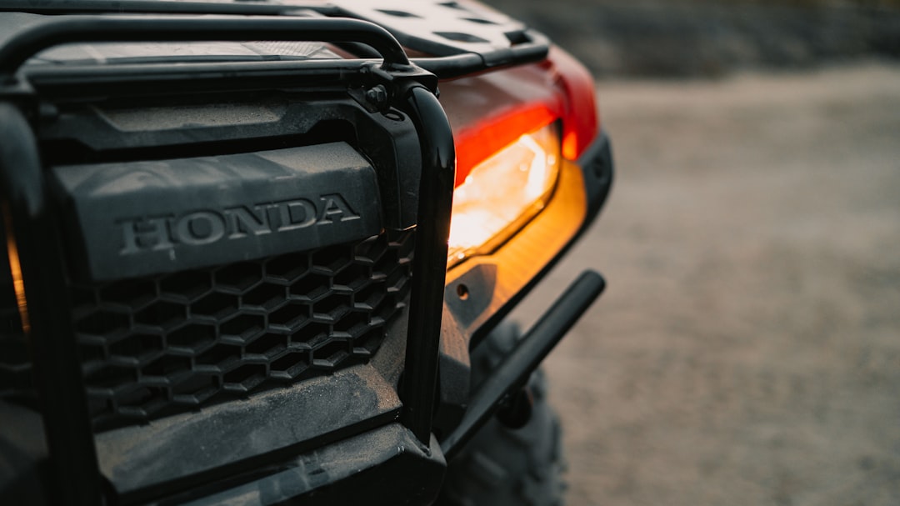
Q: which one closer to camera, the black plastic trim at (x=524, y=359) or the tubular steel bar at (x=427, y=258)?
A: tubular steel bar
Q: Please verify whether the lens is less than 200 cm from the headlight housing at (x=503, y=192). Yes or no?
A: yes
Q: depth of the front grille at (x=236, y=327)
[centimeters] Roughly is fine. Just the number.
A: 90
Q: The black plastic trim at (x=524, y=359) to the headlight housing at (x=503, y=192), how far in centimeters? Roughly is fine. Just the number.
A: 16
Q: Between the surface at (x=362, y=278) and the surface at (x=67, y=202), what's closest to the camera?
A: surface at (x=67, y=202)
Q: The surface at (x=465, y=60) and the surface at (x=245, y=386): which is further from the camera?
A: surface at (x=465, y=60)
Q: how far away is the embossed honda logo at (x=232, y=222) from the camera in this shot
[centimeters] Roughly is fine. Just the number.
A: 84
